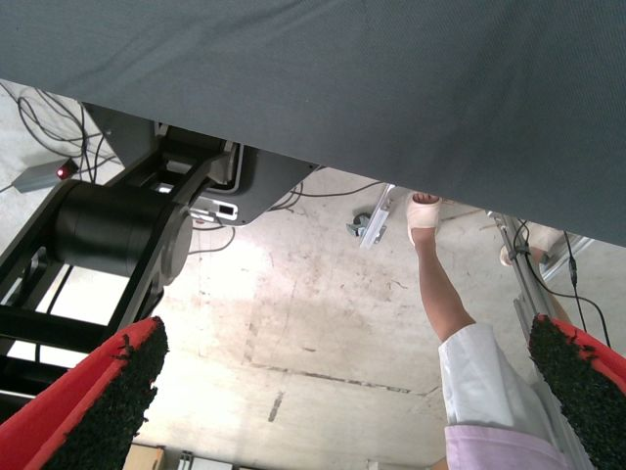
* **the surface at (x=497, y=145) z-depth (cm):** 21.8
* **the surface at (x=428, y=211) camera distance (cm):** 123.5
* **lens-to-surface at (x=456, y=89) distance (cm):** 19.8
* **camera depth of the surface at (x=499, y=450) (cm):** 75.4
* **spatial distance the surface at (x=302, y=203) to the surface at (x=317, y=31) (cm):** 112.1
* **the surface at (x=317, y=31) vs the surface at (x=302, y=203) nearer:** surface at (x=317, y=31)
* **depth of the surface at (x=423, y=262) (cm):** 113.5
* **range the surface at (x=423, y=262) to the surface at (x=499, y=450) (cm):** 52.6
